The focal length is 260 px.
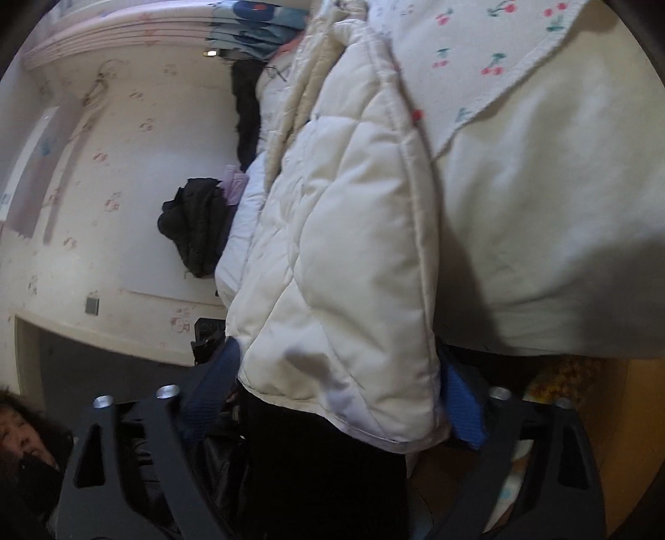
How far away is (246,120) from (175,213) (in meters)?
0.582

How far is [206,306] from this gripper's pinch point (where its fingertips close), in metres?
1.219

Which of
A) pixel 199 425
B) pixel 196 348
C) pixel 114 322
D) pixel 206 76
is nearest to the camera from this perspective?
pixel 199 425

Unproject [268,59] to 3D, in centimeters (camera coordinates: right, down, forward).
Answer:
(-31.9, -108.0, 94.7)

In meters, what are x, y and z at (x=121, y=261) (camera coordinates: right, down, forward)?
(-1.056, -0.046, 0.972)

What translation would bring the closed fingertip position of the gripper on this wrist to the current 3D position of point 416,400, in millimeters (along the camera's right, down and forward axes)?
(32, 14, -44)

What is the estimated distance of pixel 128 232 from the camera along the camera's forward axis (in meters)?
0.998

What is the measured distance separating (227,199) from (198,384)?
0.974 m

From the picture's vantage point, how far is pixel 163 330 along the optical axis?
1054 millimetres

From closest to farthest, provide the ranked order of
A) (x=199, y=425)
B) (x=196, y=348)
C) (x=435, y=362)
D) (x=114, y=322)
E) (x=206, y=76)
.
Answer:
(x=199, y=425) < (x=435, y=362) < (x=196, y=348) < (x=114, y=322) < (x=206, y=76)

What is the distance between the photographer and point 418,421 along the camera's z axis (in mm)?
83

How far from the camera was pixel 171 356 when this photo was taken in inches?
41.19

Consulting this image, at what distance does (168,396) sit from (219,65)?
177.6cm

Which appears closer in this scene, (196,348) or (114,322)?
(196,348)

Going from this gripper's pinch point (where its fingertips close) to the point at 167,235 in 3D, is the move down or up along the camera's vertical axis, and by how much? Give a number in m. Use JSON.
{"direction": "up", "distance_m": 0.185}

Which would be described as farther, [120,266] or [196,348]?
[120,266]

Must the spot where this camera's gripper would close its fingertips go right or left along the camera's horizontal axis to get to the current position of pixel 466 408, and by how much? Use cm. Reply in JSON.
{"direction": "right", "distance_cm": 4.4}

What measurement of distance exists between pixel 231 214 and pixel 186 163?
58.1 cm

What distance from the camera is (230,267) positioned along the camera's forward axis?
0.797 metres

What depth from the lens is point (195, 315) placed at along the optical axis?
1.136m

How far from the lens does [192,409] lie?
6.5 cm

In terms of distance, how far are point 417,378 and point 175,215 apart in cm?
109.6

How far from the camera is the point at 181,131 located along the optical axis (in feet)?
3.809

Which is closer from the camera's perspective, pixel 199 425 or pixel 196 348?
pixel 199 425

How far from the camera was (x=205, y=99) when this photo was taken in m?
1.229

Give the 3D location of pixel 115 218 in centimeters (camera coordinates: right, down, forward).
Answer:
(-113.2, -27.0, 96.8)

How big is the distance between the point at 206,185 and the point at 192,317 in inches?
25.67
